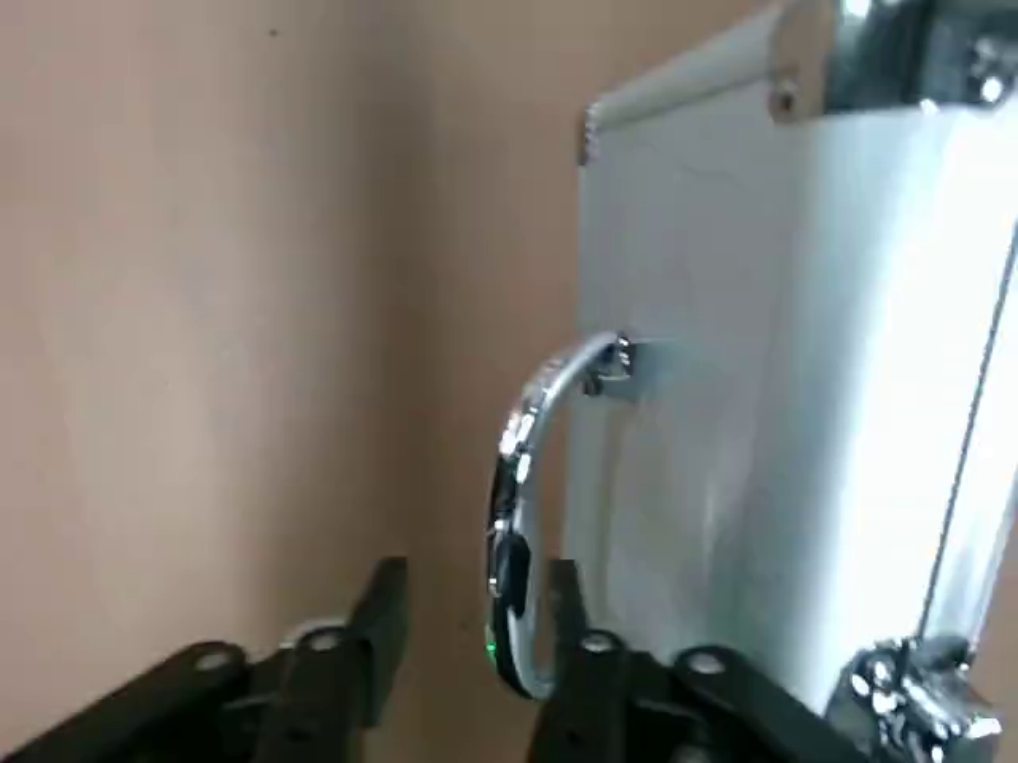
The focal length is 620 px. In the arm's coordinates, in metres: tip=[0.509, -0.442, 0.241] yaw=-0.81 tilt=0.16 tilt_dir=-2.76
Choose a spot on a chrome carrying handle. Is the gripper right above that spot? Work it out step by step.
Chrome carrying handle: pixel (598, 364)
Going straight down, the gripper lands at: (492, 529)
Error right in the image: about 0.035 m
Error up in the image: about 0.036 m
Image right, in the arm's axes = (cos(yaw), sin(yaw)) = (cos(-0.81), sin(-0.81)) = (0.689, -0.724)
Image up, in the arm's axes = (-sin(yaw), cos(yaw)) = (0.724, 0.689)
Move = error right * image right + error up * image up = 0.035 * (0.689, -0.724) + 0.036 * (0.724, 0.689) = (0.050, -0.001) m
Target = tip + move = (0.509, -0.442) + (0.050, -0.001) = (0.559, -0.443) m
Length of the move = sqrt(0.050^2 + (-0.001)^2) = 0.050 m
Lined up (within 0.02 m)? 0.050 >= 0.02, so no
